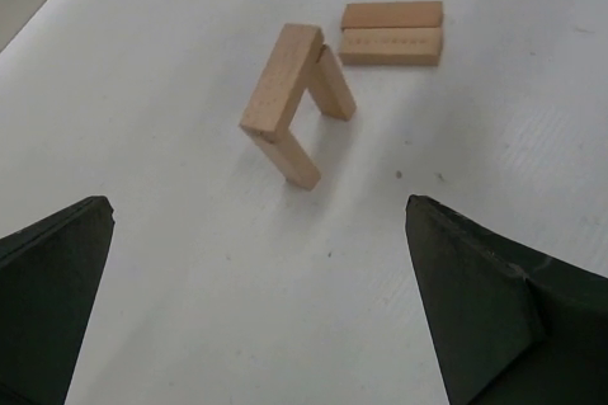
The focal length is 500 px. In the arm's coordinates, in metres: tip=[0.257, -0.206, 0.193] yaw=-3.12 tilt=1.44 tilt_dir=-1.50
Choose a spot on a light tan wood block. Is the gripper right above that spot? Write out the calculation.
Light tan wood block: at (418, 45)
Where the gripper would land: (380, 325)
Error right in the picture ≈ 0.054 m
Error up in the picture ≈ 0.186 m
Picture right, in the arm's axes = (cos(yaw), sin(yaw)) = (cos(-3.12), sin(-3.12)) = (-1.000, -0.022)
Picture up, in the arm's axes = (-sin(yaw), cos(yaw)) = (0.022, -1.000)
Move = error right · picture right + error up · picture up = 0.054 · (-1.000, -0.022) + 0.186 · (0.022, -1.000) = (-0.050, -0.187) m
New position = tip + move = (0.257, -0.206) + (-0.050, -0.187) = (0.207, -0.393) m
Length of the move = √((-0.050)² + (-0.187)²) = 0.194 m
Lined up (within 0.02 m)? 0.194 ≥ 0.02, so no
